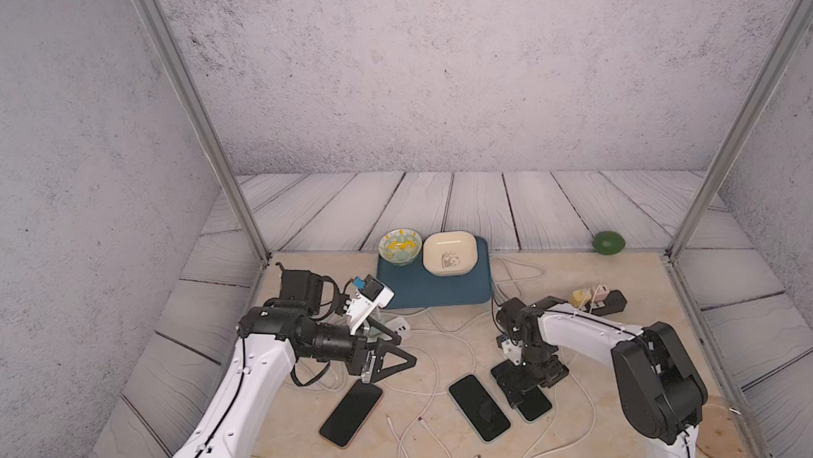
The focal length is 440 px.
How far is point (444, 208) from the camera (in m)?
1.164
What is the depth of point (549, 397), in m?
0.950
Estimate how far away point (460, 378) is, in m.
0.973
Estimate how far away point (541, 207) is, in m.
1.160
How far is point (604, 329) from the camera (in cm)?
62.3
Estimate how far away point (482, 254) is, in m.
1.176
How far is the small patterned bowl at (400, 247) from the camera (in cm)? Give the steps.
Real size ≈ 12.0 cm
Edges: (378, 247), (422, 247)
Apparent size = 422 - 378 = 44 px
Depth = focal length * real size / apparent size = 440 * 12.0 / 44 = 120.0 cm
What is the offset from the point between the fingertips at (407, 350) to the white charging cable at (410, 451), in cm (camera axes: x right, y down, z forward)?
-0.7, 22.5, 14.4
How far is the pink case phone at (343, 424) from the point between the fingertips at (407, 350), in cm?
29.5
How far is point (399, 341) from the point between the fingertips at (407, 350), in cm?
4.7
